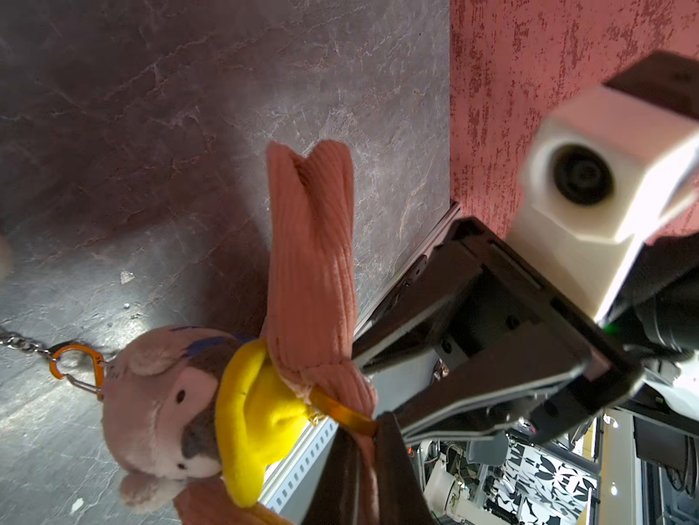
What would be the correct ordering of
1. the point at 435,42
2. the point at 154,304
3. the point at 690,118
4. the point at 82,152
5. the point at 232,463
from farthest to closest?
the point at 435,42
the point at 154,304
the point at 82,152
the point at 232,463
the point at 690,118

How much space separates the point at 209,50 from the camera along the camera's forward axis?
230 millimetres

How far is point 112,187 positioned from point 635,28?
0.69m

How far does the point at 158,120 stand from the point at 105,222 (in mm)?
74

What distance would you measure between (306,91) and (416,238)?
353mm

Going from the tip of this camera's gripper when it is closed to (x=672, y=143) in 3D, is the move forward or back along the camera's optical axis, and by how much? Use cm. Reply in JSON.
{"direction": "back", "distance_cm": 2.9}

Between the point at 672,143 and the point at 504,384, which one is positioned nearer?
the point at 672,143

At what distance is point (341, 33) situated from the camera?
1.075 ft

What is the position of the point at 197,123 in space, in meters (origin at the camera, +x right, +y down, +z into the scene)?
(-0.116, -0.100, 0.235)

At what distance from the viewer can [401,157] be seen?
478 millimetres

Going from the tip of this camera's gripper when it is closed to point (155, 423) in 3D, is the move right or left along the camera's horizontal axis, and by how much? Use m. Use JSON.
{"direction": "left", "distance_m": 0.078}

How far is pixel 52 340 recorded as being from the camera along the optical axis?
19.7cm

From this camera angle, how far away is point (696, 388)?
25.0 centimetres

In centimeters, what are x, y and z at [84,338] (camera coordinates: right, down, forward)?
(-17.6, 4.7, 20.9)

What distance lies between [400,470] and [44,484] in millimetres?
272

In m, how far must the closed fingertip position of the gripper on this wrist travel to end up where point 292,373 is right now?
0.03

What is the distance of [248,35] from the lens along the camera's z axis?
0.25 meters

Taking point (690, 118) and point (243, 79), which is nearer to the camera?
point (690, 118)

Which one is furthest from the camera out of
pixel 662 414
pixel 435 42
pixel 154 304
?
pixel 435 42

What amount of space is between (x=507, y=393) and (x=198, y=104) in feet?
0.88

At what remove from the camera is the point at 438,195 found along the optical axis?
2.053ft

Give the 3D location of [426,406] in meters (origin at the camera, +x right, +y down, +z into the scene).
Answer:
(0.029, 0.049, 0.107)

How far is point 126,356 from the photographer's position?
0.432 feet

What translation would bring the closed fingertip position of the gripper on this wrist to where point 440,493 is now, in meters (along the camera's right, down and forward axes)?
(0.289, 0.645, 0.842)

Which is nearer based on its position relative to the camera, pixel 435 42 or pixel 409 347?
pixel 409 347

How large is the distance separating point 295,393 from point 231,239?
20.1cm

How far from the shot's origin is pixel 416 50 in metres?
0.45
